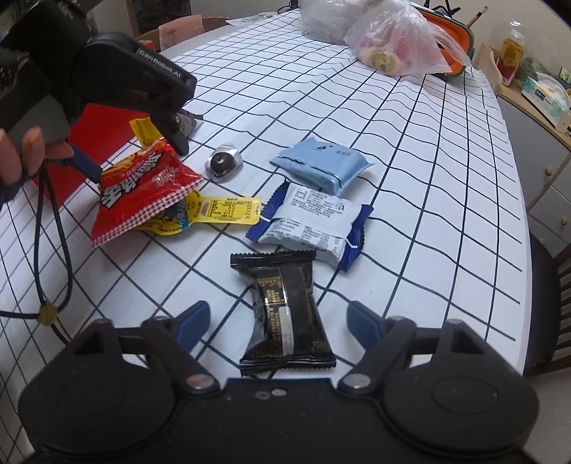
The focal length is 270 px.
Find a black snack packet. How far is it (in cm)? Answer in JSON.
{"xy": [288, 336], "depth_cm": 14.0}
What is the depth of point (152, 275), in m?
0.189
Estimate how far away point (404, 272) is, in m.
0.189
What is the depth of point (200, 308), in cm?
12.4
